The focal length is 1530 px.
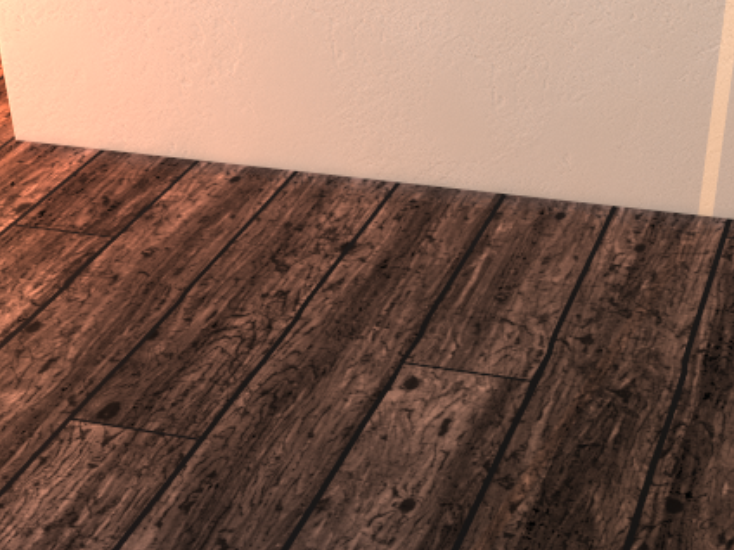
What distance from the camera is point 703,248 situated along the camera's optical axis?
275 centimetres

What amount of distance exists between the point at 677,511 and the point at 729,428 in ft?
0.76

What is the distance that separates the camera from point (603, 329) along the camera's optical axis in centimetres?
249

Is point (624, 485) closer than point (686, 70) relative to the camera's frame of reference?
Yes

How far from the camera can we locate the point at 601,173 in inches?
114

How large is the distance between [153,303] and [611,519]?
938 millimetres

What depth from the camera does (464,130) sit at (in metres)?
2.94

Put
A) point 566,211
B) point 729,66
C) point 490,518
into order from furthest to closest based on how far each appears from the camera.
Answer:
point 566,211 → point 729,66 → point 490,518

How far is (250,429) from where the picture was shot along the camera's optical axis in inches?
88.3

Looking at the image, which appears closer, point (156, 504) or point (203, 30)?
point (156, 504)

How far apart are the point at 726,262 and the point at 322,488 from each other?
0.97 m

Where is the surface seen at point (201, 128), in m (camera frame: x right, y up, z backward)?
(-0.33, 0.29, -3.12)

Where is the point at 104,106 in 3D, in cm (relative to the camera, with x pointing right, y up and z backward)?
(-53, 34, -316)

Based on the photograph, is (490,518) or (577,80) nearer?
(490,518)

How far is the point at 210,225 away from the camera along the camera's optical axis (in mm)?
2877

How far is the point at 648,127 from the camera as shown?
2823 millimetres

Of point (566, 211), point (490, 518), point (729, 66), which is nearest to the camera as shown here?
point (490, 518)

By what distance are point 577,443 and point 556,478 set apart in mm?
96

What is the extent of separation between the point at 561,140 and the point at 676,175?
22 centimetres

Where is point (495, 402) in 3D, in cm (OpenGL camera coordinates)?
(19, -19, -230)

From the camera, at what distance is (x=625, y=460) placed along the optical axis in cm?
215

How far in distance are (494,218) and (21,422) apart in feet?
3.35

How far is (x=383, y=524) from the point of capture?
2.03m
